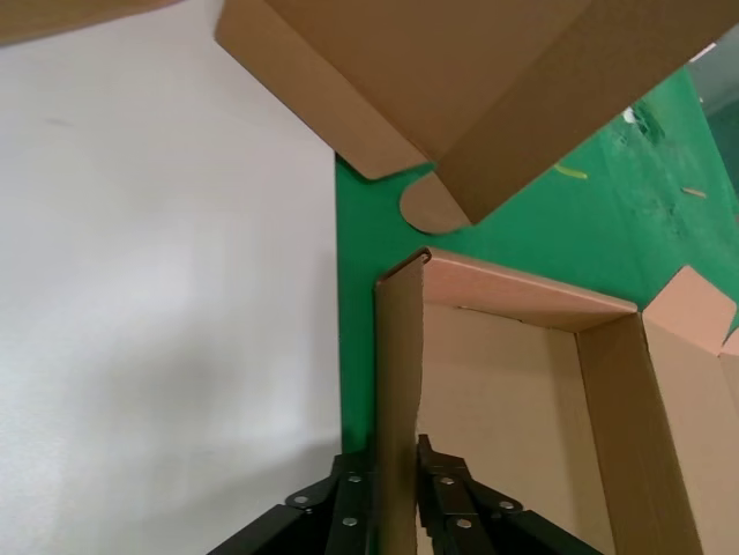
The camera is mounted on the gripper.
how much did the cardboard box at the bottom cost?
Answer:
can't tell from the photo
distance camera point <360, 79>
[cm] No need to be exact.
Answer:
29cm
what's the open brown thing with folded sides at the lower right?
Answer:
a cardboard box
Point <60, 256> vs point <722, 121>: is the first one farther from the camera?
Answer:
No
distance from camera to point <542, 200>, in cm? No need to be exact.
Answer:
38cm
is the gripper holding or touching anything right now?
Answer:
Its jaws are on either side of the left wall of an open cardboard box, though I can't tell if they're clamped on it.
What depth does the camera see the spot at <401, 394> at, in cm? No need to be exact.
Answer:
20cm
